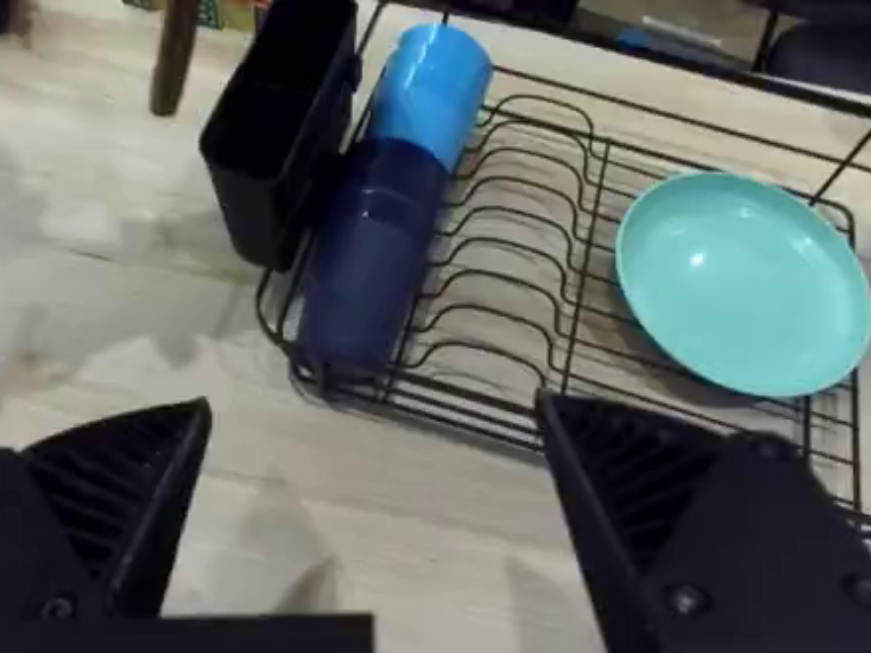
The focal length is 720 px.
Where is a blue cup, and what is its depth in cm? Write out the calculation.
Position in the image: (418, 90)
Edges: (385, 67), (478, 111)
Apparent span = √((478 − 385)² + (111 − 67)²) = 103 px
Real span ≈ 7.0 cm
Depth = focal length × real span / apparent span = 720 × 7.0 / 103 = 48.9 cm
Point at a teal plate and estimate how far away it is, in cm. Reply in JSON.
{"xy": [745, 281], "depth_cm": 51.3}
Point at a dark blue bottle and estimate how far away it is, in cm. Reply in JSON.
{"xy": [365, 260], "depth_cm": 42.2}
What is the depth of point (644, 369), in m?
0.49
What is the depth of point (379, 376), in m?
0.43
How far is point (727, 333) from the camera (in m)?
0.49
